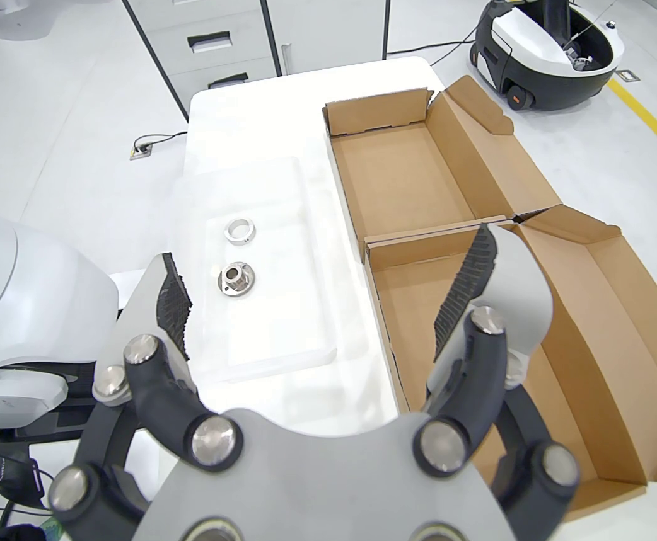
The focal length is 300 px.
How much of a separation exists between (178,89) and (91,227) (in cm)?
84.0

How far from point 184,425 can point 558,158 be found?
1845 mm

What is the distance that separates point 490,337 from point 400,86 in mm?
743

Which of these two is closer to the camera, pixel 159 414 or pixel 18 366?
pixel 159 414

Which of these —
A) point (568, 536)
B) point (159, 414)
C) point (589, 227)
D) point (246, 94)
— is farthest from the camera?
point (246, 94)

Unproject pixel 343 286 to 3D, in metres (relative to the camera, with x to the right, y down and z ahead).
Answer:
(0.018, 0.023, 0.459)

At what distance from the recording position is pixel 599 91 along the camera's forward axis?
4.726ft

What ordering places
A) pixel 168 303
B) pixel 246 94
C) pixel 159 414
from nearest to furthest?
pixel 159 414 → pixel 168 303 → pixel 246 94

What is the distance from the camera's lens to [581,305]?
0.38m

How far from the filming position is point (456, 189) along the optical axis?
0.52 m

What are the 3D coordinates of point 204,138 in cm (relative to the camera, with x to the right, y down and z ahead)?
(-27.2, -28.2, 62.5)

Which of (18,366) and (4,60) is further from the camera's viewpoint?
(4,60)

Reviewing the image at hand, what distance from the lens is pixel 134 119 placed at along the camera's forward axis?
1.70 m

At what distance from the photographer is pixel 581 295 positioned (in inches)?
15.55

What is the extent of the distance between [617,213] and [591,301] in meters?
1.26

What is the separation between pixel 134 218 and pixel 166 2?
94.6 centimetres

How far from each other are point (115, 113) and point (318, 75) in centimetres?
171.8

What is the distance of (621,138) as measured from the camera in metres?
1.40

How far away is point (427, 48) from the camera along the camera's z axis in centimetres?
184.6

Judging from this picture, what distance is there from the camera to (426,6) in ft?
6.88

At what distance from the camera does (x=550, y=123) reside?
1.49m

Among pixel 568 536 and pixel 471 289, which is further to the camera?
pixel 568 536

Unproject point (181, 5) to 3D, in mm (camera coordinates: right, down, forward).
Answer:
(-415, -736, 750)
